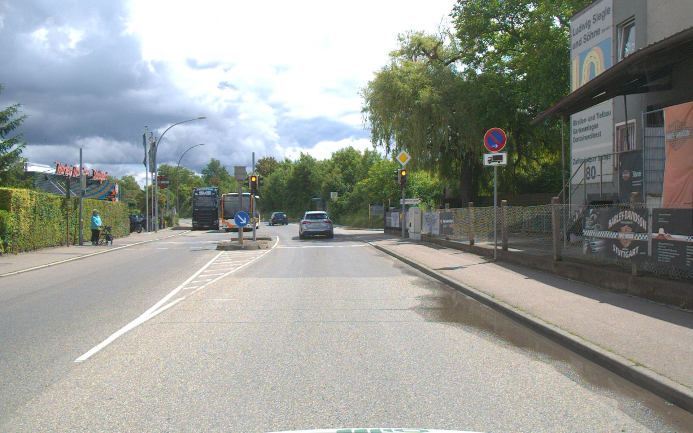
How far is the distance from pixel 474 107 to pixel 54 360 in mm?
28509

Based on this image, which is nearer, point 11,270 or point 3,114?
point 11,270

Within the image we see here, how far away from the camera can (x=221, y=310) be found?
8.84 m

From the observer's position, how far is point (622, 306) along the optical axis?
8234 millimetres

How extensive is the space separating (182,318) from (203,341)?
5.01 ft

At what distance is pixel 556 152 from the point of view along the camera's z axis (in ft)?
121

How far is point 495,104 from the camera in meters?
32.0

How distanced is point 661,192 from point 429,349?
6.47m

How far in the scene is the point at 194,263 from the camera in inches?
680

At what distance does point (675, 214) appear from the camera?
8.24 meters

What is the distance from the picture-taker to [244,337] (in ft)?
22.8

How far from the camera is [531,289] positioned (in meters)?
10.2

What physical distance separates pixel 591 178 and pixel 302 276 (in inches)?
503

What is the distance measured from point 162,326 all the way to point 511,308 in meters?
4.97

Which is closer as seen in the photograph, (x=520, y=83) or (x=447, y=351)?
(x=447, y=351)

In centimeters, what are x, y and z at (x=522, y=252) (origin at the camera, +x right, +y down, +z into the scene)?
(452, 100, 1551)

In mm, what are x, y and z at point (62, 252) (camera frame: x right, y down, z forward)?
(-11119, 1462, 22412)

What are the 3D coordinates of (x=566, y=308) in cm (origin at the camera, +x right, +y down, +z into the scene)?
(303, 128, 821)

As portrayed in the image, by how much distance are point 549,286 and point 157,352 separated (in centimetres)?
695

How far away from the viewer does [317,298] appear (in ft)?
33.0

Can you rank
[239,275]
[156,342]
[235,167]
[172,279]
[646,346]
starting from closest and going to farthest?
[646,346], [156,342], [172,279], [239,275], [235,167]

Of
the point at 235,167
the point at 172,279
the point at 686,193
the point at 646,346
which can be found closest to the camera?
the point at 646,346

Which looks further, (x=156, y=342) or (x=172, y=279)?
(x=172, y=279)
